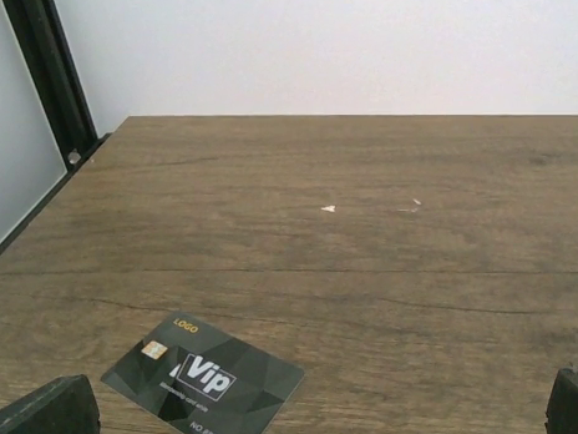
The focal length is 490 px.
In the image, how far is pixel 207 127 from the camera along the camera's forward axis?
483 millimetres

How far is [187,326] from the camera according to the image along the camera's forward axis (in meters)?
0.27

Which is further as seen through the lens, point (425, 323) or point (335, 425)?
point (425, 323)

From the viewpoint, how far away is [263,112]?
49.8 cm

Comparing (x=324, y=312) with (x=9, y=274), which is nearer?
(x=324, y=312)

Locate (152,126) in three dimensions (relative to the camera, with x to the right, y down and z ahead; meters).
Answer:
(-0.135, -0.089, 0.494)

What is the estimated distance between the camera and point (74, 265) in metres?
0.32

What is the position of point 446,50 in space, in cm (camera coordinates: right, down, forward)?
(14.4, -15.2, 44.0)

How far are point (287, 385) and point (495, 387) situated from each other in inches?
3.81

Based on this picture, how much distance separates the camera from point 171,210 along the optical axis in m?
0.36

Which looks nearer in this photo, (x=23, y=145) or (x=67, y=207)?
(x=67, y=207)

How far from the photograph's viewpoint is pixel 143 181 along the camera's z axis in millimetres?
402

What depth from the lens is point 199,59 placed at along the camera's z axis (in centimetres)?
47.6

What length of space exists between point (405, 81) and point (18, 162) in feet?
1.16

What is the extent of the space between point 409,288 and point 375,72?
255 mm

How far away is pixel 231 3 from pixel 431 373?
363 millimetres

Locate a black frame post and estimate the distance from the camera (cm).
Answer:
(34,36), 44.4 cm

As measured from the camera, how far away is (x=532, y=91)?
450 mm
